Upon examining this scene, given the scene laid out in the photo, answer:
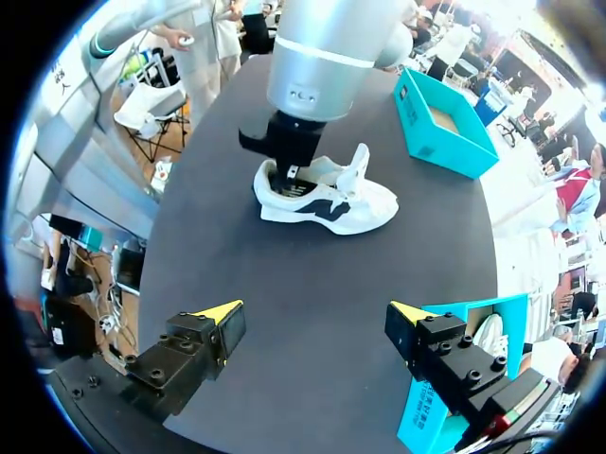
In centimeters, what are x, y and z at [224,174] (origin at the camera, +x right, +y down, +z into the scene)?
(-21.8, -13.8, 42.4)

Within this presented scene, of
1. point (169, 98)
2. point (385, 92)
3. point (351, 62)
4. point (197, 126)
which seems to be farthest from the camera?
point (169, 98)

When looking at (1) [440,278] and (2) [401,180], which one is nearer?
(1) [440,278]

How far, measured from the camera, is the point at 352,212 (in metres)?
0.362

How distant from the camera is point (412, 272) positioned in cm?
40.0

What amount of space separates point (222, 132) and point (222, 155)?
3.55 inches

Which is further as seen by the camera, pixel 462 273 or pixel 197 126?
pixel 197 126

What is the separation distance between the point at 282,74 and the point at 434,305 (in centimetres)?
46.1

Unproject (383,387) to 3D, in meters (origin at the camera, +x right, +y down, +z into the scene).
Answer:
(0.142, 0.333, 0.315)

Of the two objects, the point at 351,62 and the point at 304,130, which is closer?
the point at 351,62

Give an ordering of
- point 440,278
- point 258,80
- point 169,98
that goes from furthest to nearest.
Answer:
1. point 169,98
2. point 258,80
3. point 440,278

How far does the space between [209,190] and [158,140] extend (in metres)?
1.632

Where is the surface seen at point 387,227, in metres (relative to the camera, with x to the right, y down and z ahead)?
(0.159, -0.011, 0.426)

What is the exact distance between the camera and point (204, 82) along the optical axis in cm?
68.5

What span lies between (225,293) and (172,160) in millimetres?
1525

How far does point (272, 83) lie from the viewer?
6.03 inches

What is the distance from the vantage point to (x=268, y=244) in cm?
38.6

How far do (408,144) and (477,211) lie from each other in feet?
1.025

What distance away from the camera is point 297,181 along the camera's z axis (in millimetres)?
357

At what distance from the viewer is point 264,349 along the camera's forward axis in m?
0.323

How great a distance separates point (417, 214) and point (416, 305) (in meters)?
0.220

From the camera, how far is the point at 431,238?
431 millimetres

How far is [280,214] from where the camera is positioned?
0.383 metres
